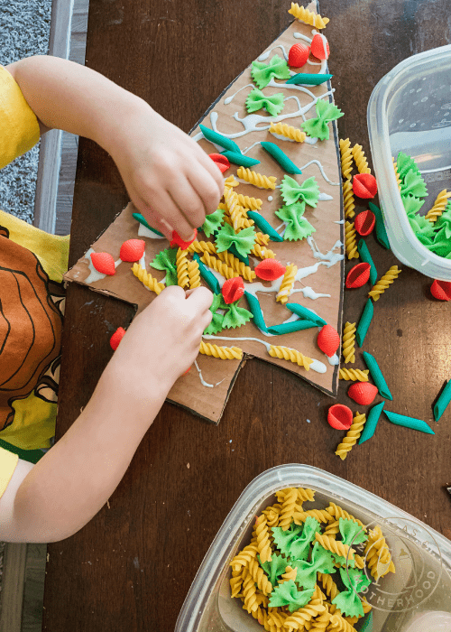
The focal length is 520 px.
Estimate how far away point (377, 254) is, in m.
0.484
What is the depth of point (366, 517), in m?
0.442
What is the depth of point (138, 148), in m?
0.415
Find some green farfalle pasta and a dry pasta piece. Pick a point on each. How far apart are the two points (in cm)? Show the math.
Green farfalle pasta: pixel (289, 596), depth ~ 42.3 cm
Dry pasta piece: pixel (262, 539), depth ~ 43.3 cm
Gap across the image ~ 4.7 cm
Depth gap = 43.3 - 42.3 = 1.0 cm
Straight-line distance = sqrt(gap across the image**2 + depth gap**2) = sqrt(4.7**2 + 1.0**2) = 4.8 cm
